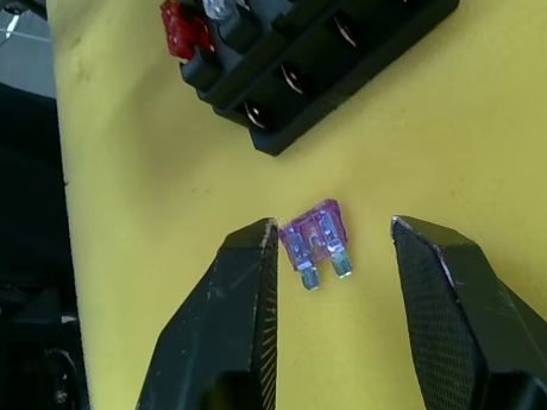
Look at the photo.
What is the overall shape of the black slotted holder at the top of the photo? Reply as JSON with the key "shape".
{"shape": "rectangular block"}

I want to know how far the purple fuse at x=318, y=241 is from the camera. Answer in inches. Round it.
5

What is the distance between the camera and pixel x=362, y=100 in inches? Round it.
5

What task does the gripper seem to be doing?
Picking up a purple fuse

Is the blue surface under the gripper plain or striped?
Plain, but it's yellow, not blue.

